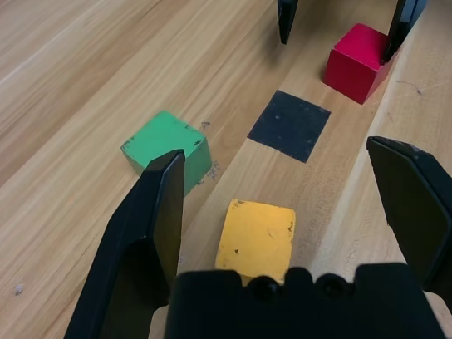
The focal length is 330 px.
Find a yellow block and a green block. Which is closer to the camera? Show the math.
Yellow block: at (257, 233), depth ≈ 18.0 cm
Green block: at (165, 135), depth ≈ 21.3 cm
Compare the depths: 18.0 < 21.3
Closer: yellow block
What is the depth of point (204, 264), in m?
0.210
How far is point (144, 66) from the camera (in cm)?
30.3
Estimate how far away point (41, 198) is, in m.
0.237
